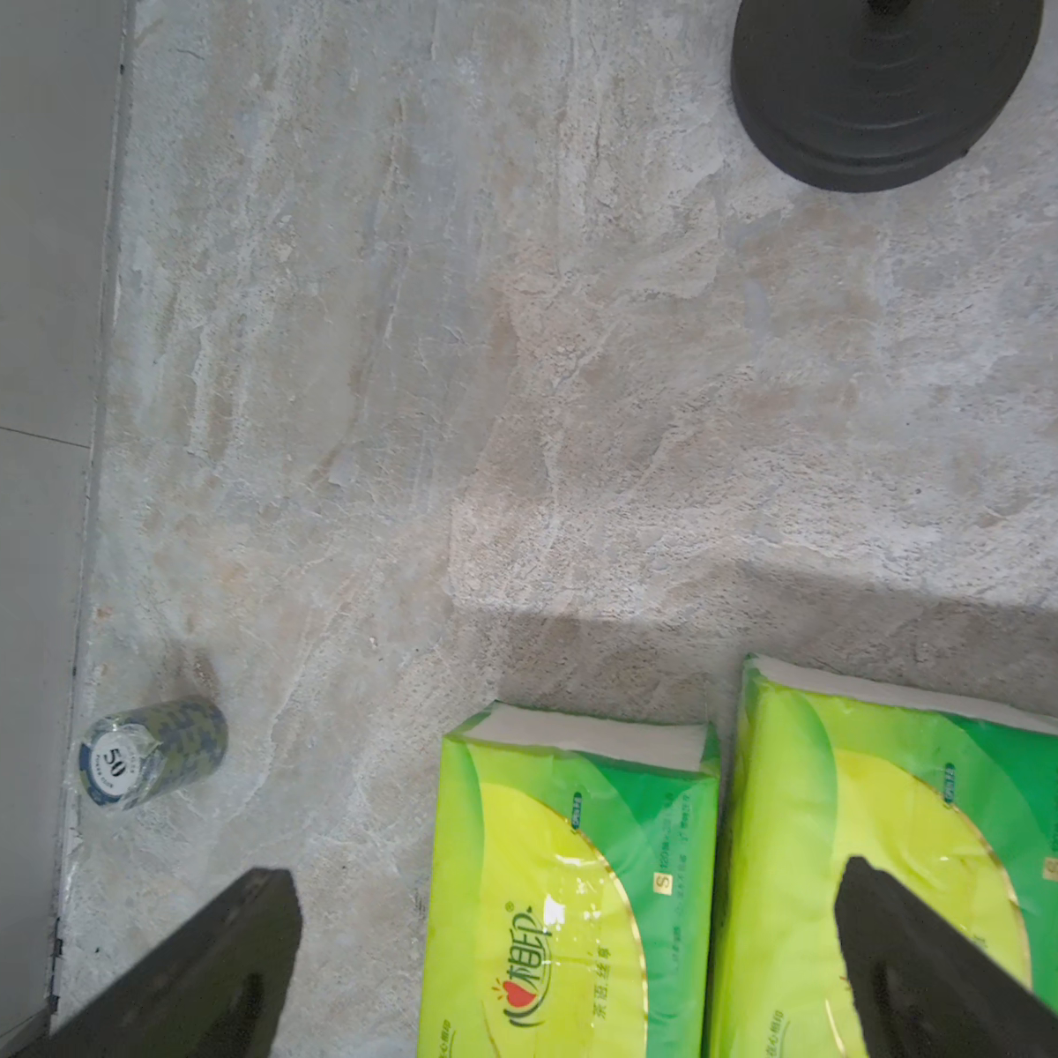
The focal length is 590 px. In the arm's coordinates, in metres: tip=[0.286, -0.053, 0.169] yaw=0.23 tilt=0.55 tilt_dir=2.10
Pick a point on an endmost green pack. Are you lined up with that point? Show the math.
Endmost green pack: pixel (578, 802)
Going straight down, the gripper lands at: (637, 704)
Offset right in the picture ~ -0.015 m
Offset up in the picture ~ -0.018 m
Picture right, in the arm's axes = (cos(yaw), sin(yaw)) = (cos(0.23), sin(0.23)) = (0.974, 0.228)
Picture up, in the arm's axes = (-sin(yaw), cos(yaw)) = (-0.228, 0.974)
Move = offset right * picture right + offset up * picture up = -0.015 * (0.974, 0.228) + (-0.018) * (-0.228, 0.974) = (-0.011, -0.021) m
New position = tip + move = (0.286, -0.053) + (-0.011, -0.021) = (0.275, -0.074) m
Distance to move = sqrt((-0.011)**2 + (-0.021)**2) = 0.024 m
Lined up (within 0.02 m)? 0.024 >= 0.02, so no
